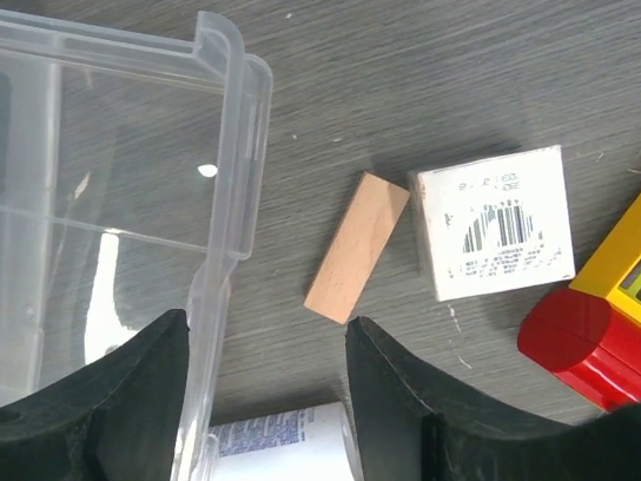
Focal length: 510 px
How far away along the pointing direction is the tan wooden block near (380, 199) from the gripper fingertips? I need it in centimeters. Round it.
Roughly 10 cm
In which lateral direction, left or right, does the tan wooden block near (380, 199) sit relative to the gripper?
Right
